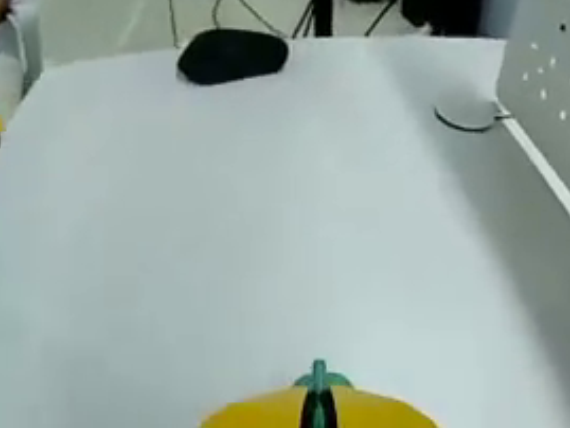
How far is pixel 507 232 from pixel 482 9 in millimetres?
2330

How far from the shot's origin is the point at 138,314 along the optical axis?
21.3 centimetres

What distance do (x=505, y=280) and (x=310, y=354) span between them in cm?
11.2

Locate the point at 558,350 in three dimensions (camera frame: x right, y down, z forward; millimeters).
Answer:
(133, 71, 185)

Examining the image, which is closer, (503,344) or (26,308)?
(503,344)

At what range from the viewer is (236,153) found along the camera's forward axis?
30.3 centimetres

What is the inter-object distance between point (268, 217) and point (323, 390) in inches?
5.81

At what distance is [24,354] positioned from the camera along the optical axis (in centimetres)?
19.3

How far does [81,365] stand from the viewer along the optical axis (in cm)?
19.1

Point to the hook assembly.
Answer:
(316, 388)

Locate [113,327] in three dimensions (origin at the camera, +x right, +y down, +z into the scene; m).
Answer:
(-0.086, 0.057, 0.207)

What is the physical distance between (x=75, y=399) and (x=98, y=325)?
42 millimetres

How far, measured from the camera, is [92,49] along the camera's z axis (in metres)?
2.426

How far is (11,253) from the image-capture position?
24.2cm

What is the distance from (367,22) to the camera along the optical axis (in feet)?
8.472

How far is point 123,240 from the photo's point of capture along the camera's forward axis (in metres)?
0.249

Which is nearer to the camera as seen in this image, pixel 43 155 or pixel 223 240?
pixel 223 240

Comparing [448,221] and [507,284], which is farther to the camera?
[448,221]
